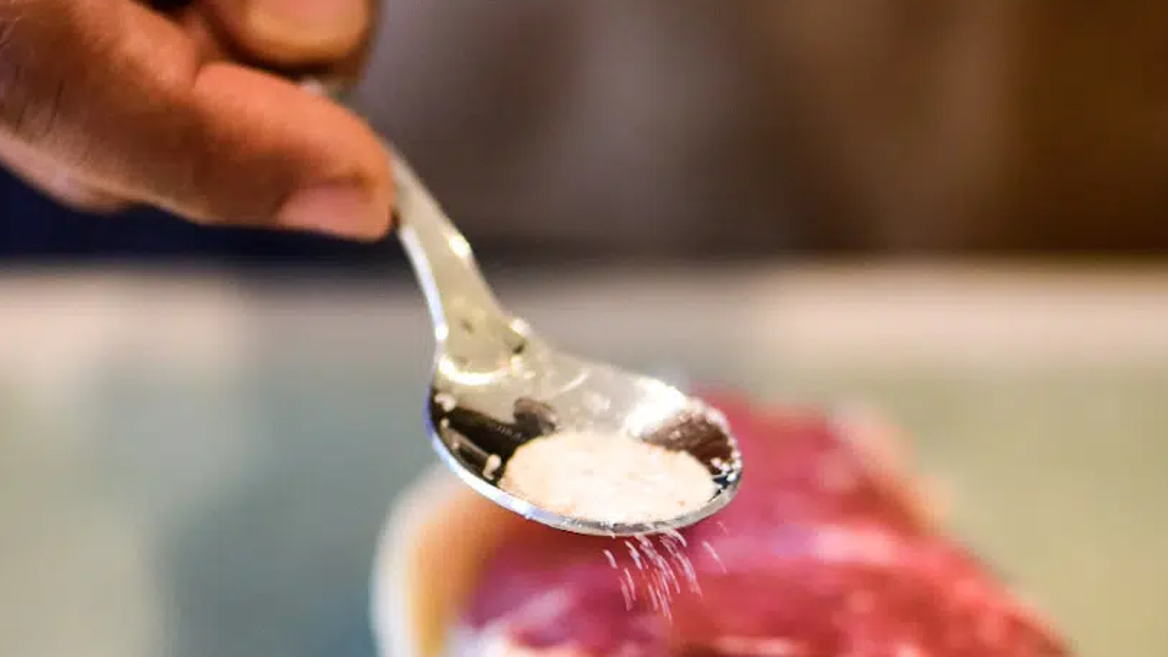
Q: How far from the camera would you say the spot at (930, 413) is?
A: Around 50.5 cm.
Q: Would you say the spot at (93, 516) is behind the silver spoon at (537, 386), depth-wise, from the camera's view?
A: Yep.
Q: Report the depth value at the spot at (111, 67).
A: Around 35.9 cm.
